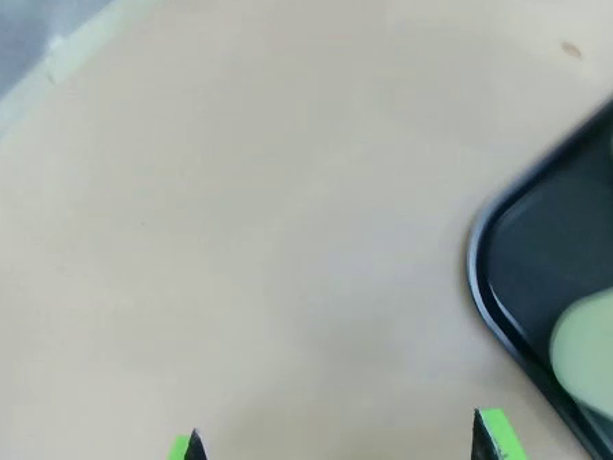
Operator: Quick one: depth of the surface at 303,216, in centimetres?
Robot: approx. 28.7 centimetres
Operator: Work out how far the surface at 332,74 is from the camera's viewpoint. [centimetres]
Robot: approx. 30.6 centimetres
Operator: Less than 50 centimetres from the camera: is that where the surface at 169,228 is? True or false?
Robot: true
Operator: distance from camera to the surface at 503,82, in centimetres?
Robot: approx. 29.5 centimetres
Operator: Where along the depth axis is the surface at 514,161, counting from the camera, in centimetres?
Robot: approx. 28.3 centimetres
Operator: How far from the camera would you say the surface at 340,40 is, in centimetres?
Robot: approx. 31.1 centimetres
